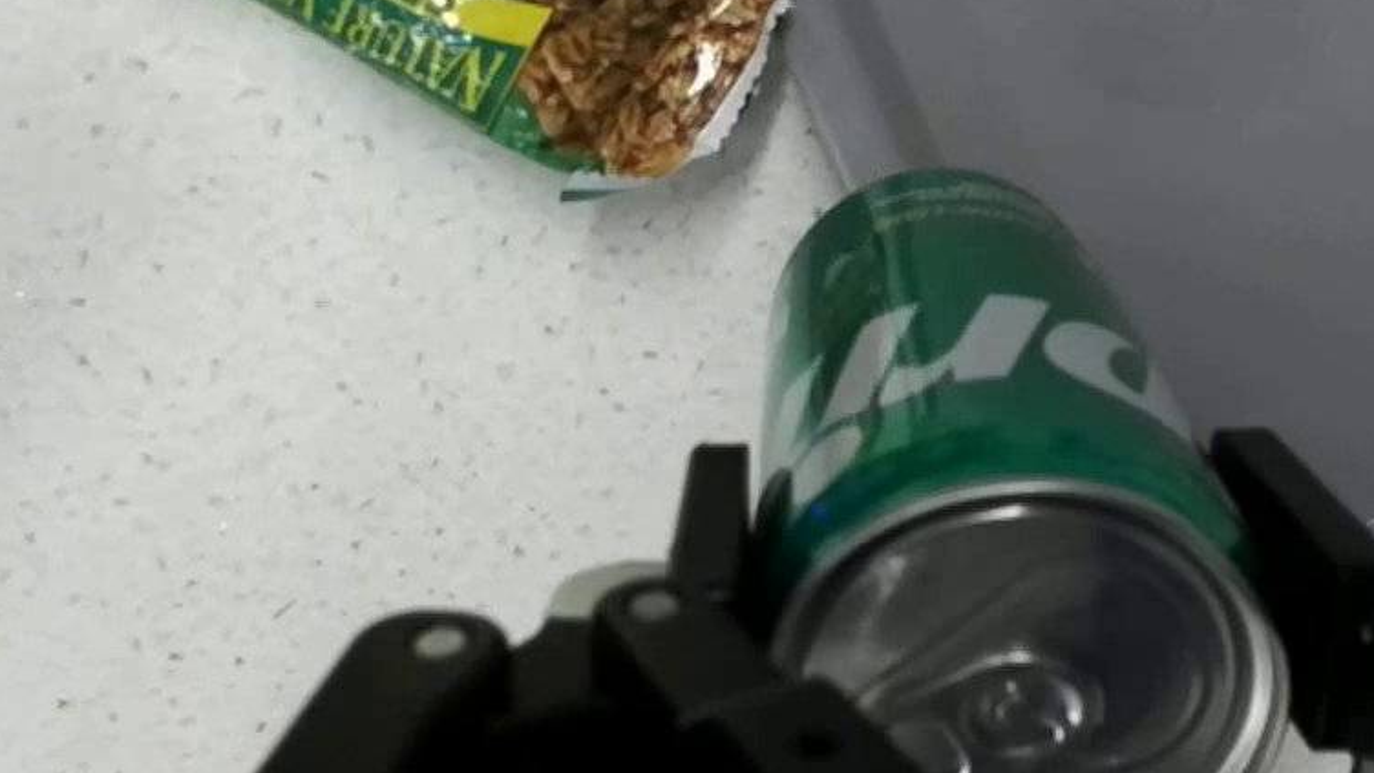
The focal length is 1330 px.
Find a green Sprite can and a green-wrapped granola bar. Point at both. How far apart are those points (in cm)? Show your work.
Green Sprite can: pixel (994, 516), depth: about 13.4 cm
Green-wrapped granola bar: pixel (572, 37), depth: about 23.1 cm
Difference in the image plane: about 9.0 cm
Depth difference = 23.1 - 13.4 = 9.7 cm
Distance = sqrt(difference in the image plane^2 + depth difference^2) = sqrt(9.0^2 + 9.7^2) = 13.2 cm
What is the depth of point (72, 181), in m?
0.263
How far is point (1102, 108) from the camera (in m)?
0.266
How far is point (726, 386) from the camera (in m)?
0.283
